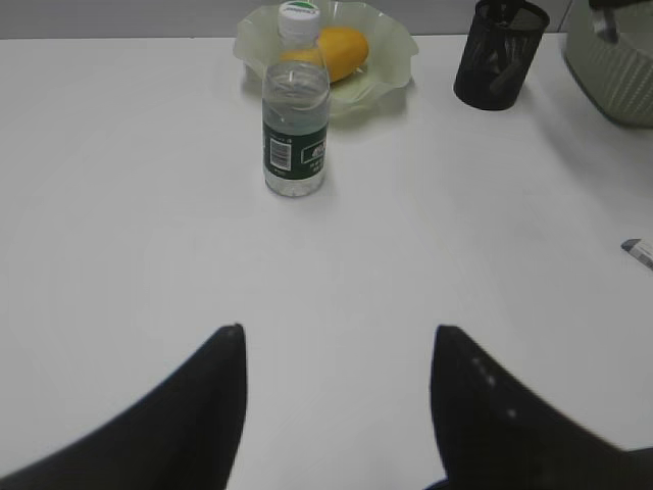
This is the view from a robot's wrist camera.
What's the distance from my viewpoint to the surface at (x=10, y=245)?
16.1 inches

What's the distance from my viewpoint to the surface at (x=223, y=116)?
21.5 inches

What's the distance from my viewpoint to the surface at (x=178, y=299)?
15.2 inches

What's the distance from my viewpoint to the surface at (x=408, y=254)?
16.9 inches

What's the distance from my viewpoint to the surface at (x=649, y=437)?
13.4 inches

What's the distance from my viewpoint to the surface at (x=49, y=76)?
22.7 inches

